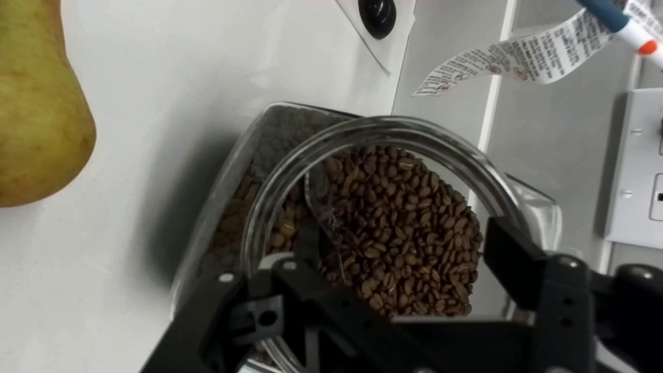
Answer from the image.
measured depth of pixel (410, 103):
404 mm
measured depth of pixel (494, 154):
345 mm
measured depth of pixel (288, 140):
198 mm
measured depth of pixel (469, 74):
286 mm
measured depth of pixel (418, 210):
250 mm
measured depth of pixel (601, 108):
298 mm
